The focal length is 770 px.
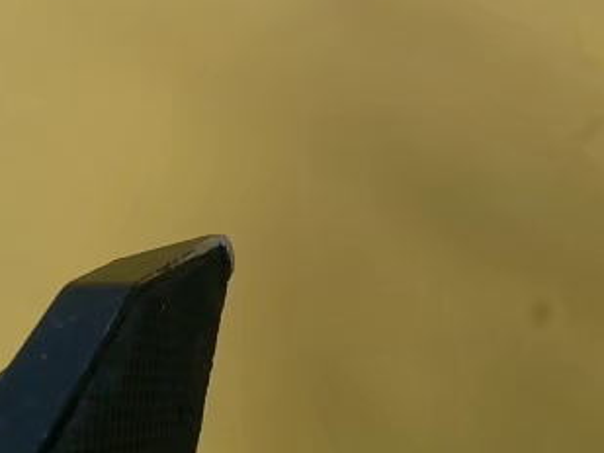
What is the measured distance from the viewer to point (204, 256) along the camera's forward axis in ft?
0.309

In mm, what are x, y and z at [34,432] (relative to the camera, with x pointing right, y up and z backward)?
(-20, -15, -62)

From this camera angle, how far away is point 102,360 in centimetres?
6.8

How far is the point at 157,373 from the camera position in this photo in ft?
0.260

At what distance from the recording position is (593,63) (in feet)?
0.620

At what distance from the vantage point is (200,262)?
93mm

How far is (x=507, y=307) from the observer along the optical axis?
6.05 inches

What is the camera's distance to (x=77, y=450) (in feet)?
0.211

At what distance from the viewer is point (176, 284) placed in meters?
0.085

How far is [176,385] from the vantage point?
8.6cm
